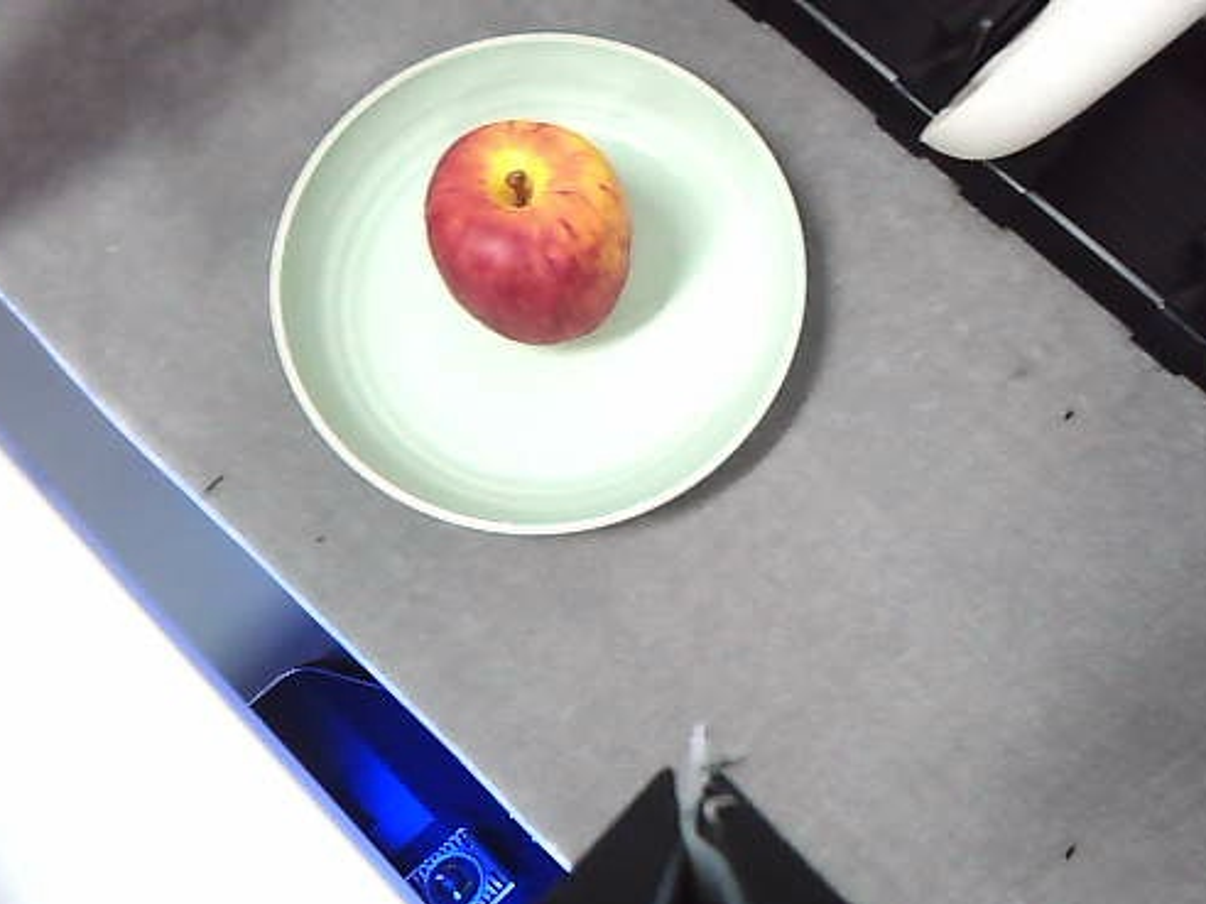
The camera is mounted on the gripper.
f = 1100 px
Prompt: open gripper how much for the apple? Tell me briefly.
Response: 6.9 centimeters, roughly.

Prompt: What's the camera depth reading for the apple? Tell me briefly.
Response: Looks like 36.6 centimeters.

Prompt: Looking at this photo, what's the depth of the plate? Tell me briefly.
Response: Close to 43.0 centimeters.

